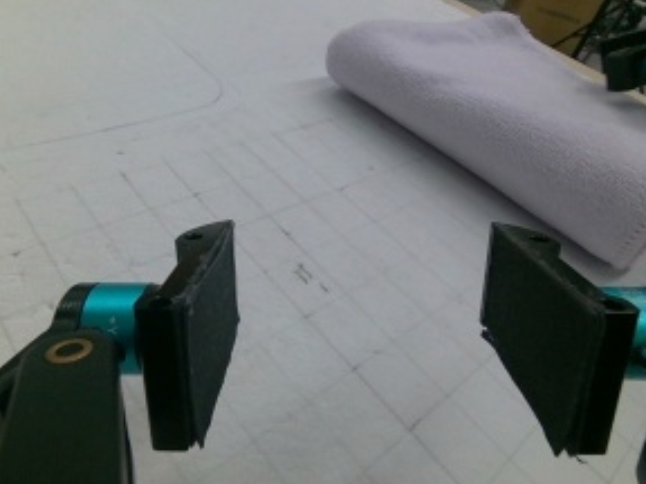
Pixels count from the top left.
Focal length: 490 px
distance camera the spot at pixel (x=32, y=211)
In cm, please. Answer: approx. 17 cm
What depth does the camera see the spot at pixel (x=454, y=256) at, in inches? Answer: approx. 8 in
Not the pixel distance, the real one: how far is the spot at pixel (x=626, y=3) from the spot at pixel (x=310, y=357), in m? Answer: approx. 3.17 m
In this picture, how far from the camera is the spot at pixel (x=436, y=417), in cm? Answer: approx. 15 cm
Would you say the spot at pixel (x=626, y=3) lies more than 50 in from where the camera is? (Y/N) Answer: Y
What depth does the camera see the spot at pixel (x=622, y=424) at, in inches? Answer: approx. 6 in
